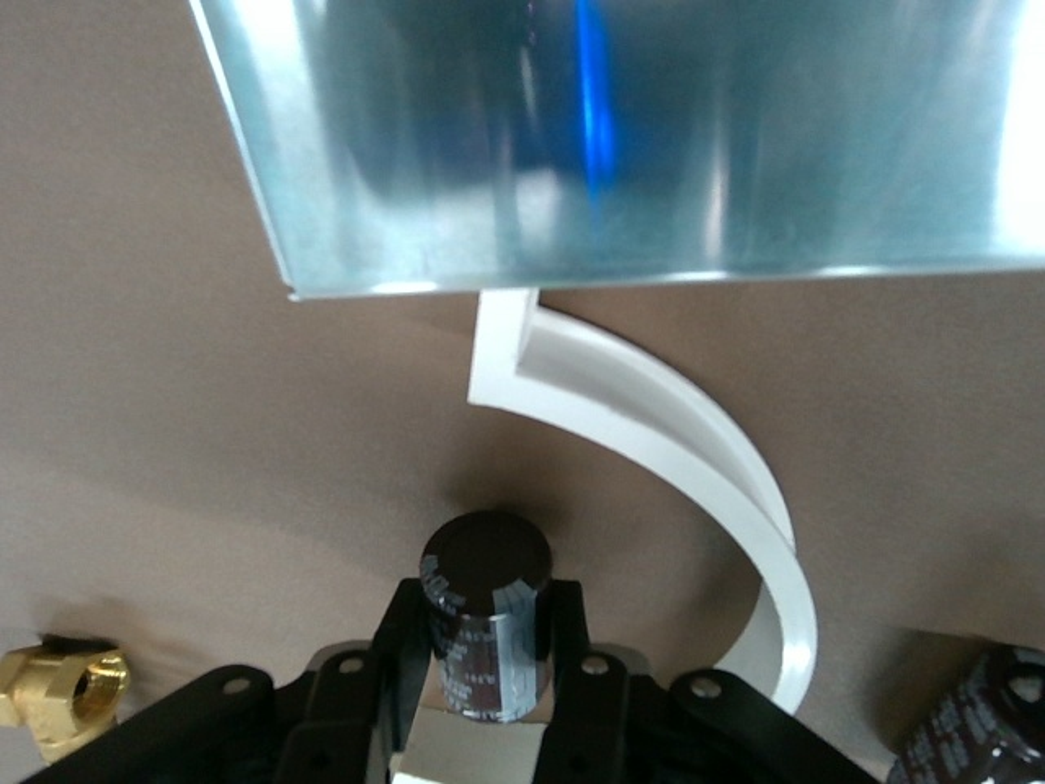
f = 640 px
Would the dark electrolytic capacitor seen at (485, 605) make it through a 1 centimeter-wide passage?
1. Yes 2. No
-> 2
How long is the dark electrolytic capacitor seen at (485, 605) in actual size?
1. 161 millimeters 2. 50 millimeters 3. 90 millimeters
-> 2
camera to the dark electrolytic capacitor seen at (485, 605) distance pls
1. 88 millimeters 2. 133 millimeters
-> 2
